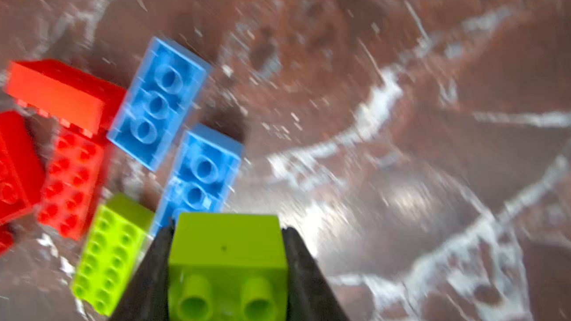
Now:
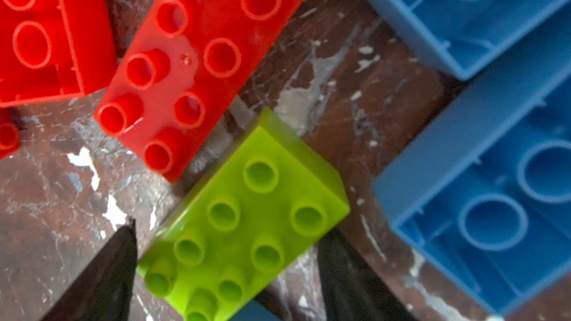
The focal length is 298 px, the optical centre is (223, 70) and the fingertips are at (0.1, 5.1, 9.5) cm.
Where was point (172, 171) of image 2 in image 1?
[72, 232]
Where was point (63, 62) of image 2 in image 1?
[21, 197]
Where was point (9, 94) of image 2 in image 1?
[0, 218]
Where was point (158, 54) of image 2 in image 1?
[55, 183]
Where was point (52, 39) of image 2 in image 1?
[15, 189]
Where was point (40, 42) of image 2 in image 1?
[11, 191]
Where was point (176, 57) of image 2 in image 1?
[62, 182]
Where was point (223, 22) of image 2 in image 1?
[75, 164]
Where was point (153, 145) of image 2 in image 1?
[63, 224]
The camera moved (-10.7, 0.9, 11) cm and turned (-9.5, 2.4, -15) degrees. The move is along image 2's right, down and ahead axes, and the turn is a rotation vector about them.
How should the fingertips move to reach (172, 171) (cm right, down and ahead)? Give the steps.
In image 1: (72, 232)
Lens distortion: small
With the camera's turn undone = (72, 232) rotated by (9.5, -2.4, 15) degrees = (36, 133)
Shift in x = 36 - 172 = -136 px
Pixels from centre = 36 - 223 = -187 px
Depth = (focal length * move right - pixels from centre * move ahead) / shift = (298 * (-10.7) - (-187) * 11) / (-136) = (-3188.6 - (-2057)) / (-136) = -1131.6 / (-136) = 8.3 cm
Right of the camera ≈ -1.4 cm
Down from the camera ≈ 2.6 cm
Offset = (right, down, depth) - fingertips = (-1.4, 2.6, 8.3) - (0.1, 5.1, 9.5) = (-1.5, -2.5, -1.2) cm
Between the fingers? no
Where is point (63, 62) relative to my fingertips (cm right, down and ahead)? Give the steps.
In image 1: (21, 197)
Lens distortion: small
With the camera's turn undone = (21, 197) rotated by (9.5, -2.4, 15) degrees = (-9, 89)
Shift in x = -9 - 63 = -72 px
Pixels from centre = -9 - 223 = -232 px
Depth = (focal length * move right - pixels from centre * move ahead) / shift = (298 * (-10.7) - (-232) * 11) / (-72) = (-3188.6 - (-2552)) / (-72) = -636.6 / (-72) = 8.8 cm
Right of the camera = (x - centre x) * depth / focal length = (63 - 223) * 8.8 / 298 = -4.7 cm
Down from the camera = (y - centre y) * depth / focal length = (62 - 70) * 8.8 / 298 = -0.2 cm
Offset = (right, down, depth) - fingertips = (-4.7, -0.2, 8.8) - (0.1, 5.1, 9.5) = (-4.8, -5.3, -0.7) cm
Between the fingers? no
